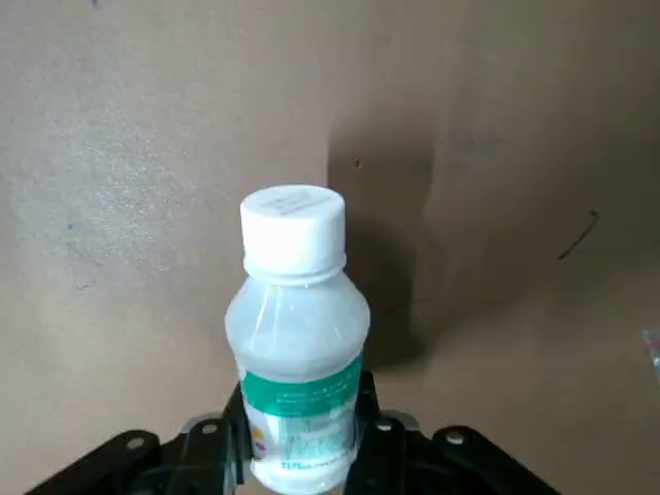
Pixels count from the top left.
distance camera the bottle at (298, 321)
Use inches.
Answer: 4.1 in
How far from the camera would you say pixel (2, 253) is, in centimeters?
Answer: 16.6 cm
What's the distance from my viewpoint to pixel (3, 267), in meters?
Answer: 0.169 m
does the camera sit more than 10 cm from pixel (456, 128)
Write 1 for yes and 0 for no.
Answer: 1
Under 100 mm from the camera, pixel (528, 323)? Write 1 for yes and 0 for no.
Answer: 0
